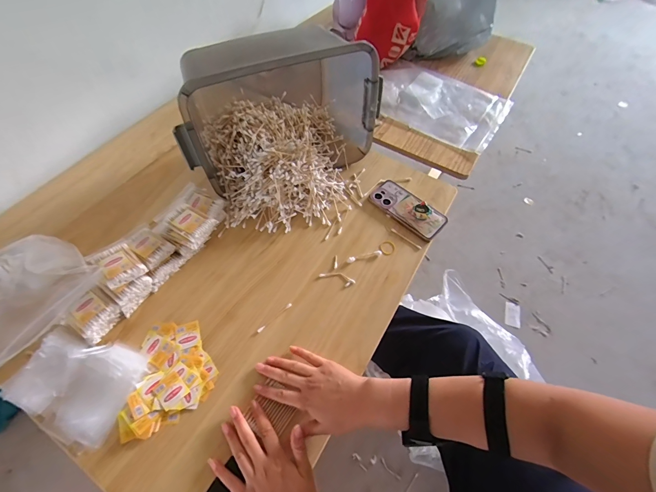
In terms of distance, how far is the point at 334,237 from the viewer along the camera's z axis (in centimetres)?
62.7

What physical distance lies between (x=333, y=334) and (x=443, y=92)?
79.4 centimetres

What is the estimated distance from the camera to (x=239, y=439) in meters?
0.434

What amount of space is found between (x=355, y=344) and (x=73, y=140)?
2.521 ft

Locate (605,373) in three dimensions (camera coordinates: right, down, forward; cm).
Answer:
(93.4, 42.8, 104.3)

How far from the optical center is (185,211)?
0.573 m

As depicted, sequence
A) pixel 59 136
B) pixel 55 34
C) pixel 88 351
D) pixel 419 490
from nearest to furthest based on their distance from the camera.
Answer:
pixel 88 351 < pixel 55 34 < pixel 59 136 < pixel 419 490

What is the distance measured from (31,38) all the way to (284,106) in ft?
1.593

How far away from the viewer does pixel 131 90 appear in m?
0.759

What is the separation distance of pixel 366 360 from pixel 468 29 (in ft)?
3.642

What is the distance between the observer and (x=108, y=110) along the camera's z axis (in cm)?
73.8

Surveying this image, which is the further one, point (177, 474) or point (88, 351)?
point (88, 351)

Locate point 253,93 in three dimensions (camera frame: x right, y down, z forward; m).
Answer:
(-0.225, -0.460, 0.934)

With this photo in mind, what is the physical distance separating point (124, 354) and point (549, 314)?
4.396ft

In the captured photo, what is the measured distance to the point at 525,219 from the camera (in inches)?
55.91

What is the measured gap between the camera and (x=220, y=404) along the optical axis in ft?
1.544

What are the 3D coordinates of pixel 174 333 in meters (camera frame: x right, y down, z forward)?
(-0.259, 0.147, 0.522)

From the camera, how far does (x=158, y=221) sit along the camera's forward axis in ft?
1.855

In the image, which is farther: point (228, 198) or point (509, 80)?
point (509, 80)

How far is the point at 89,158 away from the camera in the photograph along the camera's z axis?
2.406ft

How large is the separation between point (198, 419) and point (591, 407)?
19.00 inches

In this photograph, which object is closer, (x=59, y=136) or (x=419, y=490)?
(x=59, y=136)

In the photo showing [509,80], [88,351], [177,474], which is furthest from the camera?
[509,80]
